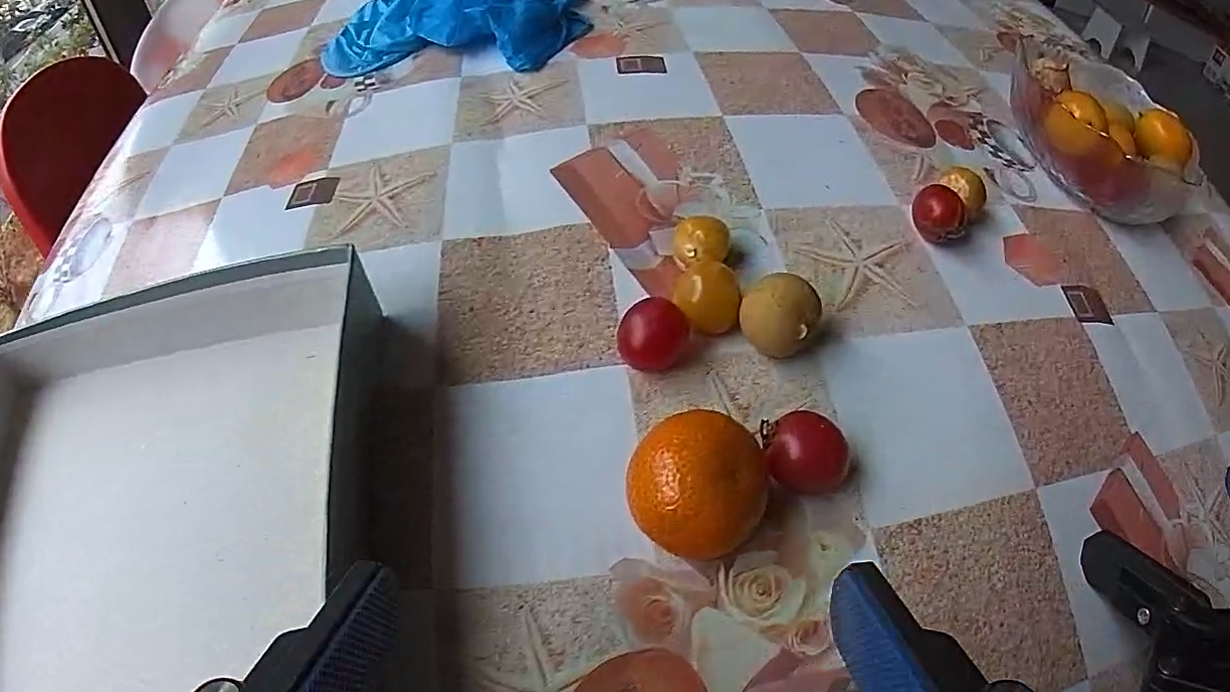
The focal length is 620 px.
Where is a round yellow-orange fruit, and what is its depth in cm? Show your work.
Location: (694, 477)
Opposite edges: (654, 542), (741, 426)
Size in pixels = √((741 − 654)² + (542 − 426)²) = 145 px
Physical size ≈ 3.6 cm
Depth = focal length × physical size / size in pixels = 620 × 3.6 / 145 = 15.4 cm
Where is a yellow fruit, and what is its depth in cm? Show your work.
Location: (705, 291)
Opposite edges: (686, 267), (735, 325)
Size in pixels = √((735 − 686)² + (325 − 267)²) = 76 px
Physical size ≈ 2.4 cm
Depth = focal length × physical size / size in pixels = 620 × 2.4 / 76 = 19.6 cm
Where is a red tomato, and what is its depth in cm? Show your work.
Location: (655, 332)
Opposite edges: (653, 297), (653, 370)
Size in pixels = 370 − 297 = 73 px
Physical size ≈ 2.2 cm
Depth = focal length × physical size / size in pixels = 620 × 2.2 / 73 = 18.7 cm
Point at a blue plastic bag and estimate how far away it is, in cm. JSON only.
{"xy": [465, 0], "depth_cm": 29.3}
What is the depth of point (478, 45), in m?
0.313
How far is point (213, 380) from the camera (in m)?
0.195
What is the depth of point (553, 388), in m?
0.195
